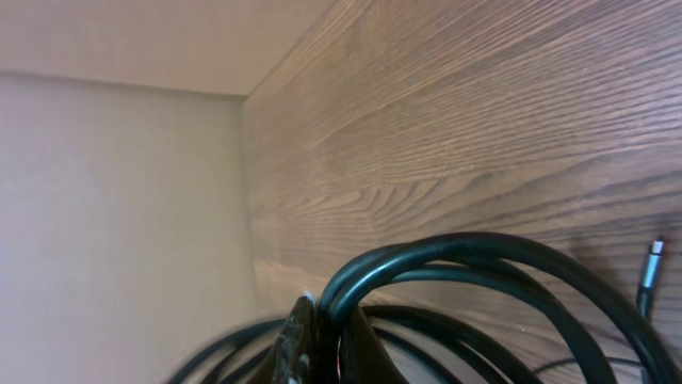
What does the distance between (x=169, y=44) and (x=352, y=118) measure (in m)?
0.327

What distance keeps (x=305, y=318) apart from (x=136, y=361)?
806 millimetres

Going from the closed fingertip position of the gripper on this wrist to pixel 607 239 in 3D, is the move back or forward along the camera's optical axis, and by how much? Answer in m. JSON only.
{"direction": "forward", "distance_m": 0.118}

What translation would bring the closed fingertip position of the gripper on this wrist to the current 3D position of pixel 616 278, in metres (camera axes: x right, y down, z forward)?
(0.171, 0.019, 0.115)

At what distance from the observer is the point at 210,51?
57.3 cm

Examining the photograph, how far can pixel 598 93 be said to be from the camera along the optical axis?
0.213 m

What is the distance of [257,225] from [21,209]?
0.431 m

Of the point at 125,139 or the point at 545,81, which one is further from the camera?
the point at 125,139

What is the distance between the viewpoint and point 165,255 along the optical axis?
74.7 cm

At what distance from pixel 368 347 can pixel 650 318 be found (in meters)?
0.222

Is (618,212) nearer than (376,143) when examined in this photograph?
Yes

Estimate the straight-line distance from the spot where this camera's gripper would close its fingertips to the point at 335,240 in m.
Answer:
0.406

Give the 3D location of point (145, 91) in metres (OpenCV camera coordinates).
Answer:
(-0.420, -0.216, 0.750)

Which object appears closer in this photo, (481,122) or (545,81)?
(545,81)

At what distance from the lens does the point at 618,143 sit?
0.673 feet

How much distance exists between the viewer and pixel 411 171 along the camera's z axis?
14.05 inches

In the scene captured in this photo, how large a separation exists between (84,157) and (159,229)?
0.201 meters

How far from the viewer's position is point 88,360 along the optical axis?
2.157 feet

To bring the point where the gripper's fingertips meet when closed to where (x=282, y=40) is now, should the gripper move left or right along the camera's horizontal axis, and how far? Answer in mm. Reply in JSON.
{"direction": "left", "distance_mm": 88}

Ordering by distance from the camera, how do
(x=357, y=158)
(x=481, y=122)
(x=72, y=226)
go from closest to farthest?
(x=481, y=122), (x=357, y=158), (x=72, y=226)

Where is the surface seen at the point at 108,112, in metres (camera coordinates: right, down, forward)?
(-0.475, -0.161, 0.708)

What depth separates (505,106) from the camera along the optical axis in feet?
0.869

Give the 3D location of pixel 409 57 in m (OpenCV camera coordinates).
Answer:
(0.073, -0.135, 0.349)

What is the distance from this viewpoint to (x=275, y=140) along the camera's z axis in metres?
0.672

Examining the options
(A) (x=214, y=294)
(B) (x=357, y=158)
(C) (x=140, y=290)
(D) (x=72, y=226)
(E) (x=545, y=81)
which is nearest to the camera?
(E) (x=545, y=81)

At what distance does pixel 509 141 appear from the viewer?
26.4cm

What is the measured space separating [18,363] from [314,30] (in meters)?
0.761
